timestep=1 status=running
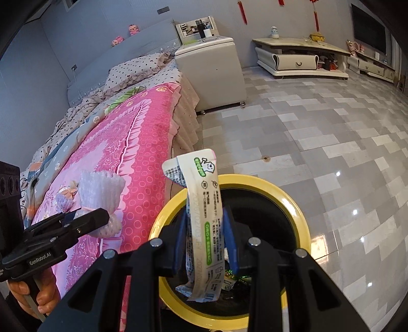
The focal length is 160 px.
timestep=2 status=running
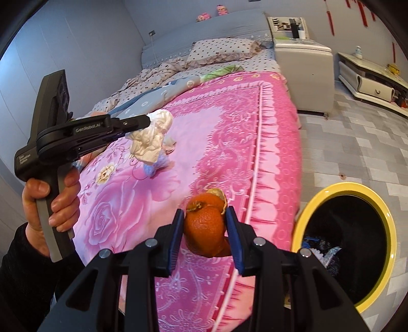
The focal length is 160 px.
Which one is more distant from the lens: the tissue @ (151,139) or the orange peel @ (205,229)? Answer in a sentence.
The tissue lies farther out.

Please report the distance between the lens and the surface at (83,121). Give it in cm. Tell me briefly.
About 10.9 cm.

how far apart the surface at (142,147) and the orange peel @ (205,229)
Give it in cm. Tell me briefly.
~14.0 cm

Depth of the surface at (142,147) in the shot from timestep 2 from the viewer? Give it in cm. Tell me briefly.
Roughly 19.1 cm.

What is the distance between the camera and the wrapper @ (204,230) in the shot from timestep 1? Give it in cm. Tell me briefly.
Looks like 9.9 cm.

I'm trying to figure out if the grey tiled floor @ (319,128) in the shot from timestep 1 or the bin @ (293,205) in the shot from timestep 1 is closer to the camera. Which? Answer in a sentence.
The closer one is the bin.

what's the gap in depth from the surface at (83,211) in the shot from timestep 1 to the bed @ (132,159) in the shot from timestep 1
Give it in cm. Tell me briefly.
Around 21.8 cm, I think.

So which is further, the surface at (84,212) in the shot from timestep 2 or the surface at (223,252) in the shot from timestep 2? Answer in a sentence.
The surface at (84,212) in the shot from timestep 2 is the farther one.

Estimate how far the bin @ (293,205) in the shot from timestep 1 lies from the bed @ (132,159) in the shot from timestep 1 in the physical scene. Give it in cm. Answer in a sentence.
That's roughly 35.8 cm.

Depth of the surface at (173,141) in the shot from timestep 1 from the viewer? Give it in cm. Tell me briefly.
Approximately 48.0 cm.

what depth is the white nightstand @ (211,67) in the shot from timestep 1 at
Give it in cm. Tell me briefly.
Close to 95.5 cm.

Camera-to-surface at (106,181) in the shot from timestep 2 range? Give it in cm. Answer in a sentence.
The surface at (106,181) in the shot from timestep 2 sits about 46.1 cm away.

